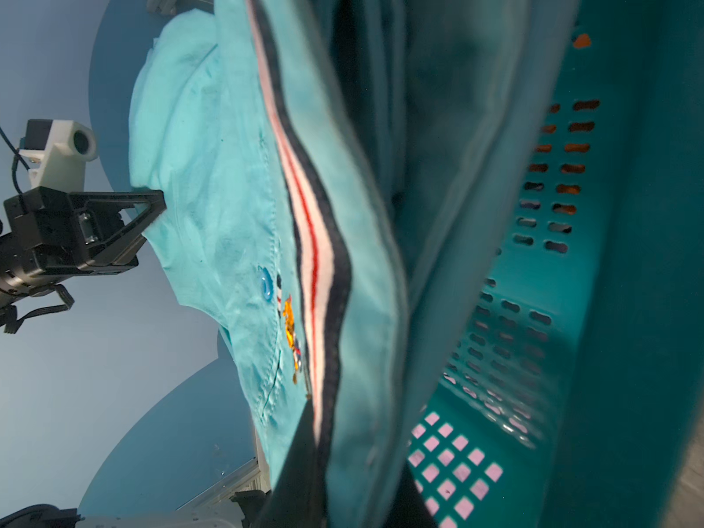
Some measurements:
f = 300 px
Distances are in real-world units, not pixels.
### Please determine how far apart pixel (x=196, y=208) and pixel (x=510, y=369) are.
About 26cm.

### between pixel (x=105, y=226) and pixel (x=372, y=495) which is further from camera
Pixel (x=105, y=226).

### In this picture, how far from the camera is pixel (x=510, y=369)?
About 21cm.

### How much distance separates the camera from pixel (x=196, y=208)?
About 22cm.

